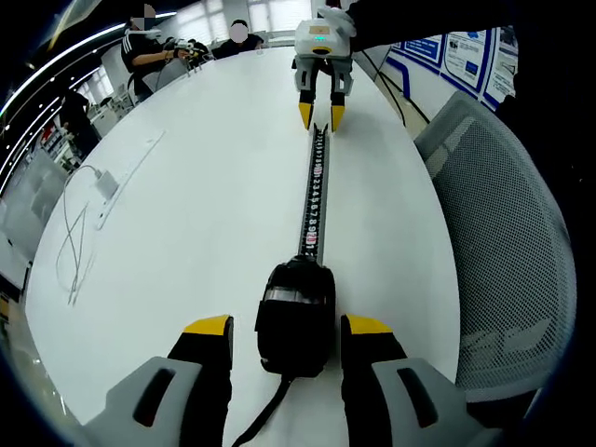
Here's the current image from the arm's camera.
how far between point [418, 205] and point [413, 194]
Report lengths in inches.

Around 0.8 inches.

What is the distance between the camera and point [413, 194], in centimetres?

Around 24.3 centimetres.

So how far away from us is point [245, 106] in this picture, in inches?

Around 16.2 inches.

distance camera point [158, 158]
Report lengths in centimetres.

Around 33.1 centimetres.

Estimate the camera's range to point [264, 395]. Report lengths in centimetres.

Around 13.0 centimetres.

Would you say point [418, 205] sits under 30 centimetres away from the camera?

Yes.

